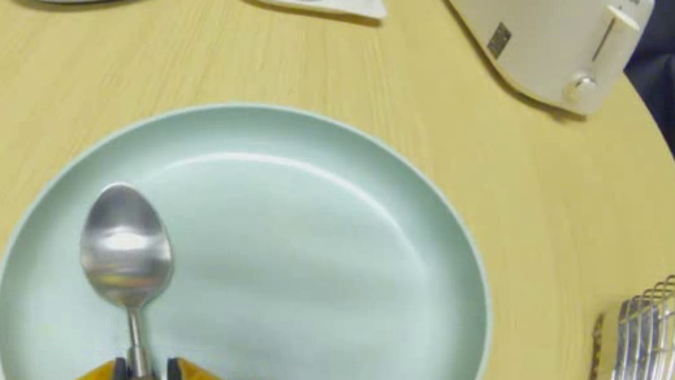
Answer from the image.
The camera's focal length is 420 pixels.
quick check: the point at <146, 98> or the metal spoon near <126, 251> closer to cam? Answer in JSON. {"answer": "metal spoon near <126, 251>"}
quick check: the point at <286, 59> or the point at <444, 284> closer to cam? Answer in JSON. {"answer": "point at <444, 284>"}
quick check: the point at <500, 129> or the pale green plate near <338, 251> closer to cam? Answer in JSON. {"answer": "pale green plate near <338, 251>"}
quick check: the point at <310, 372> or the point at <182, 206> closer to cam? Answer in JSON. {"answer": "point at <310, 372>"}
